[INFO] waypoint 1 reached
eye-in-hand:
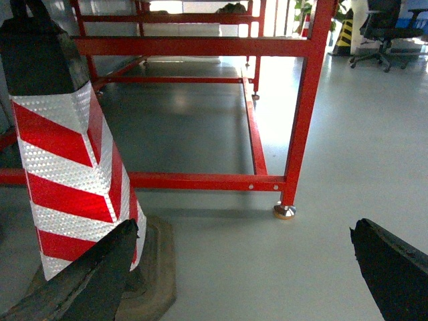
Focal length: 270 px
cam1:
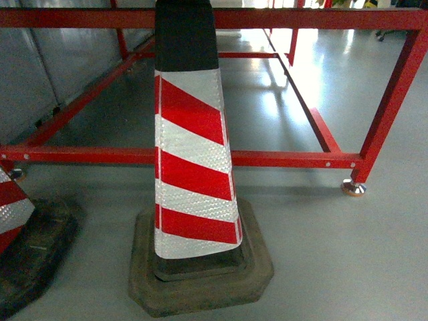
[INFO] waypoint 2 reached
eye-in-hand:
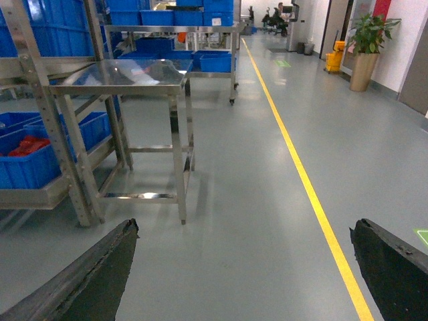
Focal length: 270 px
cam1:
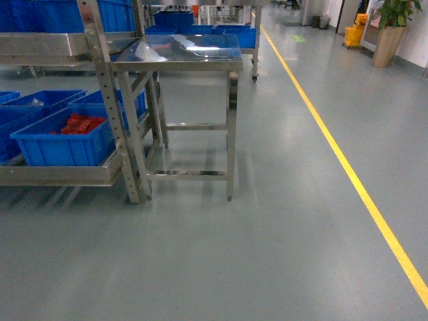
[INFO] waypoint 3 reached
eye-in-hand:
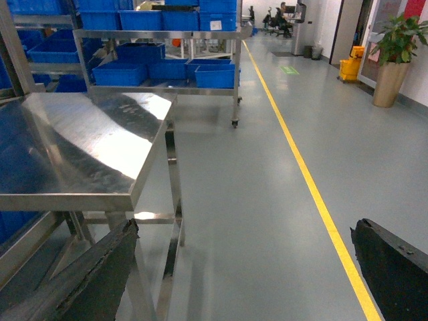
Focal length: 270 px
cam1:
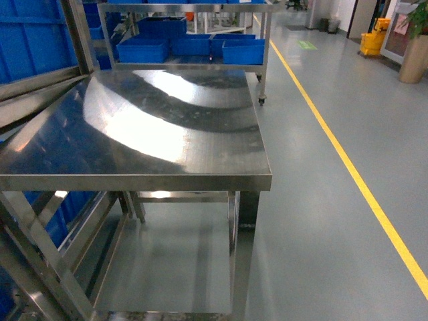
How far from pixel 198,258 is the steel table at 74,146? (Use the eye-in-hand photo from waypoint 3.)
About 89.2 cm.
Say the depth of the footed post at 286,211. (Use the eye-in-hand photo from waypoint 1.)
Close to 91.4 cm.
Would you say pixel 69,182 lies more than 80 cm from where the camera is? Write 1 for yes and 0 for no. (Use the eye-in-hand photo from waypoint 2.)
1
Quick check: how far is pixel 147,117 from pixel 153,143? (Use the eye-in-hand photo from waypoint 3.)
It comes to 18.4 cm.
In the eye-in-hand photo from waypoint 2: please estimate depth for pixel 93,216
Approximately 153.0 cm.
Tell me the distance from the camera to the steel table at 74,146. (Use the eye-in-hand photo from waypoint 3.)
Roughly 62.5 cm.
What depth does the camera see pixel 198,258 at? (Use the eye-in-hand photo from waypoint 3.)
Maybe 132.1 cm.
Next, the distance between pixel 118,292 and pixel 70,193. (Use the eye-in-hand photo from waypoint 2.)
Roughly 145.1 cm.
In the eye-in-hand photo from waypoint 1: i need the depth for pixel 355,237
Roughly 9.8 cm from the viewpoint.
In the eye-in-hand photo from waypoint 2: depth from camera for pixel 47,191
Looks like 119.4 cm.
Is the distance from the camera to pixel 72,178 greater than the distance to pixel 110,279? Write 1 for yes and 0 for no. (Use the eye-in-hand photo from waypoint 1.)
1
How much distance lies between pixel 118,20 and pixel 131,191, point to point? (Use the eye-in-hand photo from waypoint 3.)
It's about 244.9 cm.
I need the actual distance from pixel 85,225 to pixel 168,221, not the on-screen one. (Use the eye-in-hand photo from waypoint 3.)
It comes to 40.9 cm.
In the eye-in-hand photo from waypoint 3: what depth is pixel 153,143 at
The depth is 63.9 cm.
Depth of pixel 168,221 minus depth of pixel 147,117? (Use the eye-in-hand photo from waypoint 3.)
49.9 cm behind.
